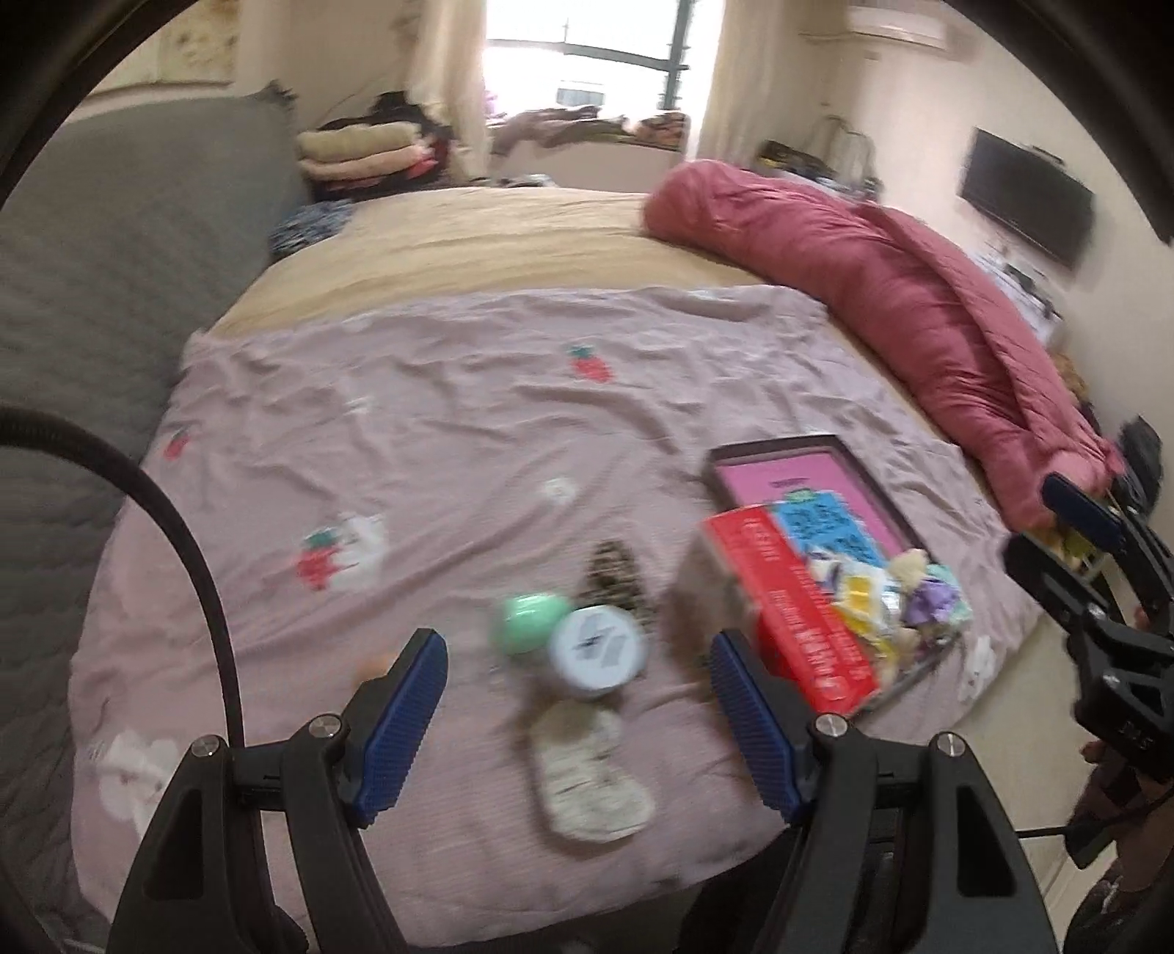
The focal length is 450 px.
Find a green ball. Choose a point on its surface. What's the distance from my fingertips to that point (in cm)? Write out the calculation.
Where the fingertips would meet: pixel (580, 629), depth ≈ 13.1 cm
Green ball: pixel (527, 624), depth ≈ 31.2 cm
Ahead = object depth - fingertip depth = 31.2 - 13.1 = 18.1 cm
Right of the fingertips ≈ -3.9 cm
Down from the fingertips ≈ 4.5 cm
Straight-line distance = √(ahead² + right² + down²) = √(18.1² + (-3.9)² + 4.5²) = 19.1 cm
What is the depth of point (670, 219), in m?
1.006
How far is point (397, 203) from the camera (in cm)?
120.6
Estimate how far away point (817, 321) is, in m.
0.793
